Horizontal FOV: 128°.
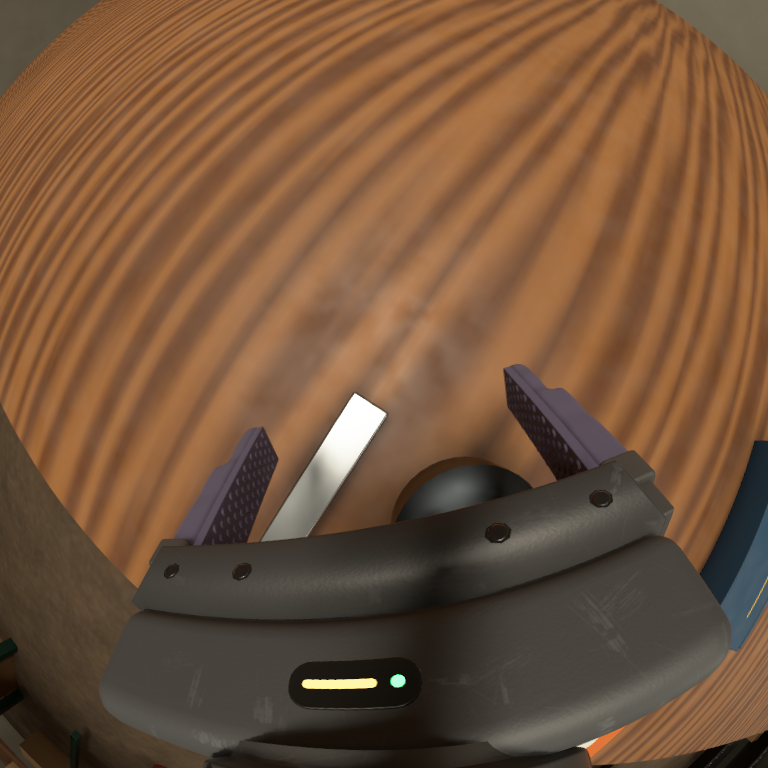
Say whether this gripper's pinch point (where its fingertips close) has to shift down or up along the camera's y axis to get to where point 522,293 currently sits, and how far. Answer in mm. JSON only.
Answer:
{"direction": "up", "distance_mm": 83}

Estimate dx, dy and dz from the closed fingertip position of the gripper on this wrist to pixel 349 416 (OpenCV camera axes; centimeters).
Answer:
(-2.3, 0.7, 7.3)

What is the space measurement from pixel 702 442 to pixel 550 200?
0.27m

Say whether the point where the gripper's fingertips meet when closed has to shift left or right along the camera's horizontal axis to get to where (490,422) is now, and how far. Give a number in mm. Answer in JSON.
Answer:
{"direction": "right", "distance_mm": 74}

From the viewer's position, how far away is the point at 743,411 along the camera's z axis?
0.745 ft

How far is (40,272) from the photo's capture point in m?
0.25

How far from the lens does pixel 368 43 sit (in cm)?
26.9

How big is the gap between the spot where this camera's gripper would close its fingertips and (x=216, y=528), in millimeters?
85

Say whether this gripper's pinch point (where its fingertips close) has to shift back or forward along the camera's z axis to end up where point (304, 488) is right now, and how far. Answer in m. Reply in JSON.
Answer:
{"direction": "forward", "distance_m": 0.069}

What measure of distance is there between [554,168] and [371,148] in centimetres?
17.0

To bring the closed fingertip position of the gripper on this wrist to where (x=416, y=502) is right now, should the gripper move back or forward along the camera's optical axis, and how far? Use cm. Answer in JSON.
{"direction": "forward", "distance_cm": 3.7}

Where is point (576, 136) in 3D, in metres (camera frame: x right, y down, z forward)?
(0.201, -0.258, 0.254)

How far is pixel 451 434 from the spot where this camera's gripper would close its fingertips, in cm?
9.3

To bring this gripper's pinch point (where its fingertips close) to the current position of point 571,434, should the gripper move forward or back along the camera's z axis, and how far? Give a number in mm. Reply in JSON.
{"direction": "back", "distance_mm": 62}

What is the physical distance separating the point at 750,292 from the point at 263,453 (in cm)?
53.4

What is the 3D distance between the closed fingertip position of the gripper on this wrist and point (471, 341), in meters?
0.11

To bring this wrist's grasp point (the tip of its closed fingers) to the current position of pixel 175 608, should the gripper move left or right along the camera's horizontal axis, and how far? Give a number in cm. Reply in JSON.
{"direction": "left", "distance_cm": 4.2}

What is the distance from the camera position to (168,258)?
0.25 meters

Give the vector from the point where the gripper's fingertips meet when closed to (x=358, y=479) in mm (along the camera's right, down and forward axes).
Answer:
(-18, 51, 77)

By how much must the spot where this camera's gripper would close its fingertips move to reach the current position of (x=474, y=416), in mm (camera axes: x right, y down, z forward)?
(62, 8, 80)
